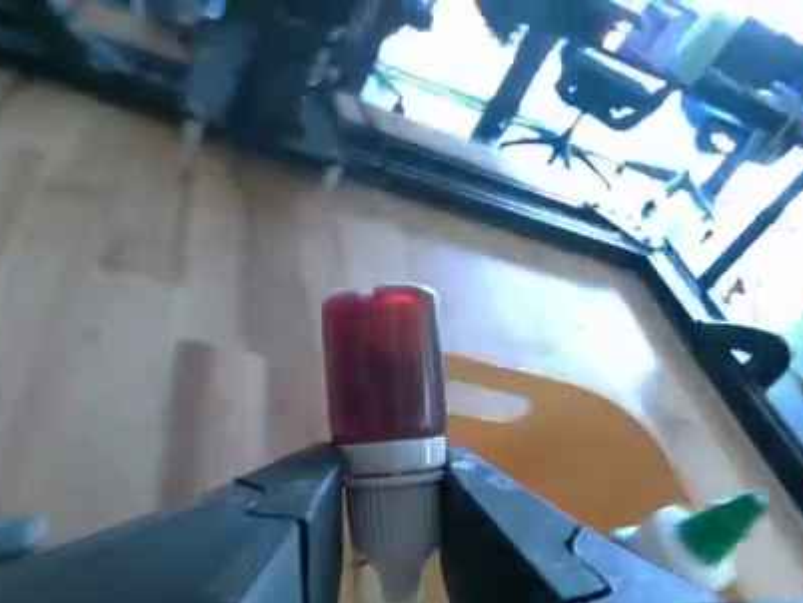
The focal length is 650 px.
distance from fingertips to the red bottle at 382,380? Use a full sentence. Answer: From the end effector fingertips to the red bottle at 382,380 it is 1.9 centimeters.
